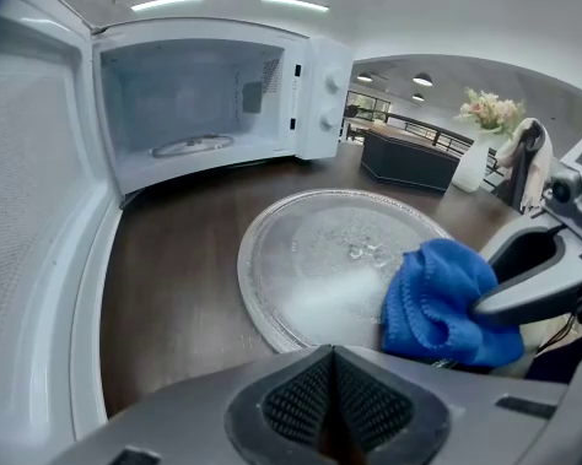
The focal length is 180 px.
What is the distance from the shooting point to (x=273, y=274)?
0.16m

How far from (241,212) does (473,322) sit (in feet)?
0.87

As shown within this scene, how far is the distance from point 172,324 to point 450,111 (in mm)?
5336

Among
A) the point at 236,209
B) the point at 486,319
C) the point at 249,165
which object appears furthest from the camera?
the point at 249,165

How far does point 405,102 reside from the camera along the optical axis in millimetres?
3707

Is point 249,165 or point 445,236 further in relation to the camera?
point 249,165

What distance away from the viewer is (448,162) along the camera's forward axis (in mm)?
327

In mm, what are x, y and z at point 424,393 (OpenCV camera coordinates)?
(40, 51, 36)

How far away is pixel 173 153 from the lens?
1.101ft

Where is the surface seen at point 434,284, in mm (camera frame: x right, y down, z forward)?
(94, 33, 97)

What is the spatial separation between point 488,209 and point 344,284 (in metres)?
0.56

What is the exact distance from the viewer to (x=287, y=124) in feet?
1.18

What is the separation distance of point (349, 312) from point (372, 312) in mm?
20

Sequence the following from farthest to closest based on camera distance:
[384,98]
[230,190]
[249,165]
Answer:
[384,98] → [249,165] → [230,190]

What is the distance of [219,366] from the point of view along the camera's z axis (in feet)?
0.33

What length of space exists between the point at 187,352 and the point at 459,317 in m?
0.19

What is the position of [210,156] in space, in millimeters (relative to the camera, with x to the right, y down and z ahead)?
(-144, -134, 319)

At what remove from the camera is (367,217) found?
23.2 cm

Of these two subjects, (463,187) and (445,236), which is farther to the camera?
(463,187)

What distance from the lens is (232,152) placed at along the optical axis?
338 millimetres

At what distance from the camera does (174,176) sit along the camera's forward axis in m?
0.30

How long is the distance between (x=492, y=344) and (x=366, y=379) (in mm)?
103
